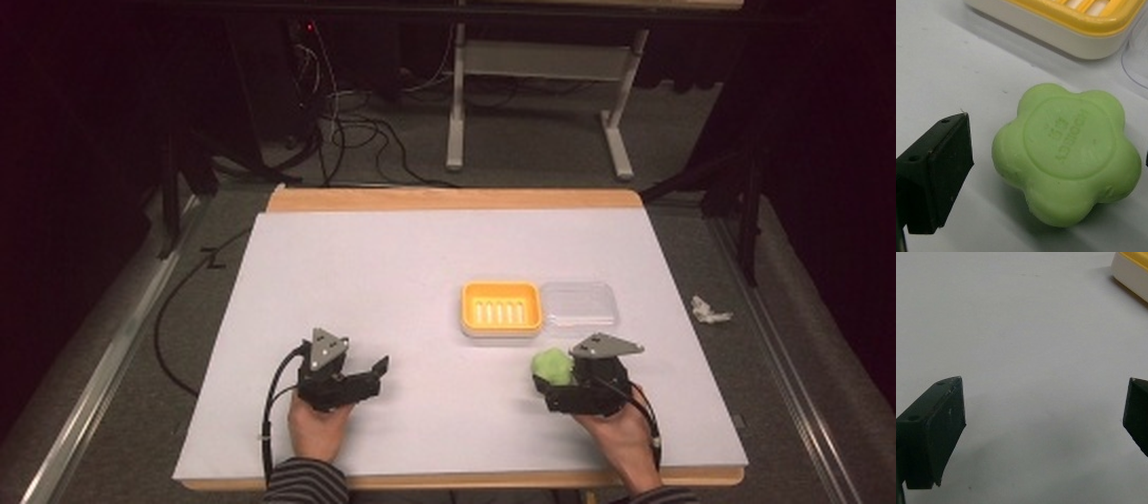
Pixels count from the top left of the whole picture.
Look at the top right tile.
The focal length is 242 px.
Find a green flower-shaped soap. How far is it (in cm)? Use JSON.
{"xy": [1068, 152], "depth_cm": 9.7}
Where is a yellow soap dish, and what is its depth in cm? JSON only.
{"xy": [1065, 7], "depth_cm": 13.6}
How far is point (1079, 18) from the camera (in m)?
0.133
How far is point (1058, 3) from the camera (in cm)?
13.8
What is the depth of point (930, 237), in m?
0.115
